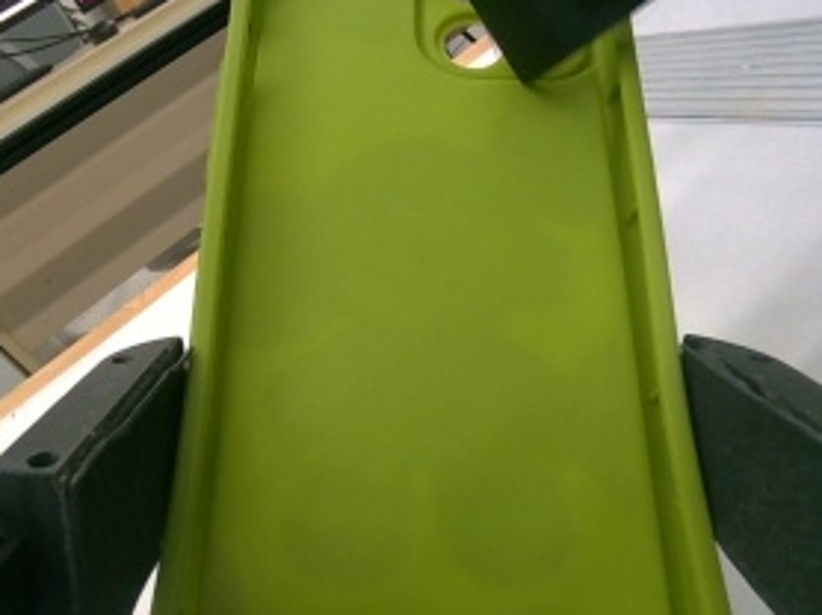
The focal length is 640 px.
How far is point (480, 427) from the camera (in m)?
0.090
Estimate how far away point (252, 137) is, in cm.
10.7
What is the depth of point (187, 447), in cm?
8.3
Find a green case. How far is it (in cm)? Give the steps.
Pixel: (442, 536)
Edges: (193, 337), (675, 337)
Apparent span = 675 - 193 = 482 px
Actual span ~ 6.7 cm
Depth = focal length * actual span / apparent span = 640 * 6.7 / 482 = 8.9 cm
